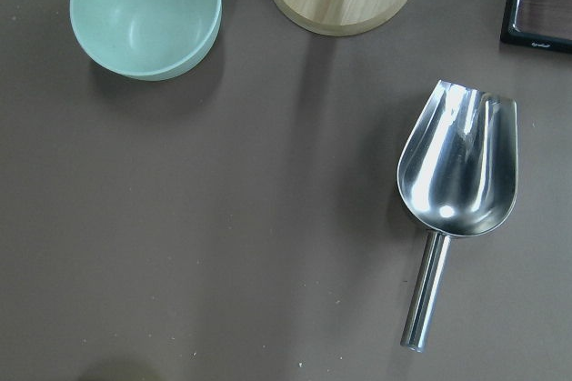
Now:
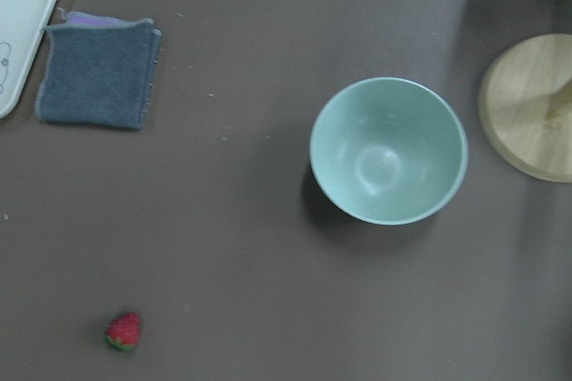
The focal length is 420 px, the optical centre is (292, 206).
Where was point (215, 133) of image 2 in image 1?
[5, 13]
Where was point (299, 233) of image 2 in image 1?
[89, 105]
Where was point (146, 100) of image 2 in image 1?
out of view
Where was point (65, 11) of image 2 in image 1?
out of view
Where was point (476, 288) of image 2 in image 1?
[258, 144]
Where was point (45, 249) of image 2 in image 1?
out of view
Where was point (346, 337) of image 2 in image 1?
[136, 201]
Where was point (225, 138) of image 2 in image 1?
[14, 18]
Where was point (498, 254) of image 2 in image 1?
[279, 109]
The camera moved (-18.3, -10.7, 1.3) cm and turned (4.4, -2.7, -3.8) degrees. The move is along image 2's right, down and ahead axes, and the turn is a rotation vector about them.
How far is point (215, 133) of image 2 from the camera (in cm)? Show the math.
Same point in image 1: (5, 13)
Lens distortion: small
Without the rotation = (5, 13) rotated by (-4.4, 2.7, 3.8) degrees = (53, 39)
Parallax in x = 53 − 215 = -162 px
Pixels from centre = 53 − 292 = -239 px
Depth = (focal length × move right − pixels from centre × move ahead) / parallax = (420 × (-18.3) − (-239) × 1.3) / (-162) = (-7686 − (-310.7)) / (-162) = -7375.3 / (-162) = 45.5 cm
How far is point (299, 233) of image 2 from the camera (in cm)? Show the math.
Same point in image 1: (89, 105)
Lens distortion: small
Without the rotation = (89, 105) rotated by (-4.4, 2.7, 3.8) degrees = (122, 128)
Parallax in x = 122 − 299 = -177 px
Pixels from centre = 122 − 292 = -170 px
Depth = (focal length × move right − pixels from centre × move ahead) / parallax = (420 × (-18.3) − (-170) × 1.3) / (-177) = (-7686 − (-221)) / (-177) = -7465 / (-177) = 42.2 cm
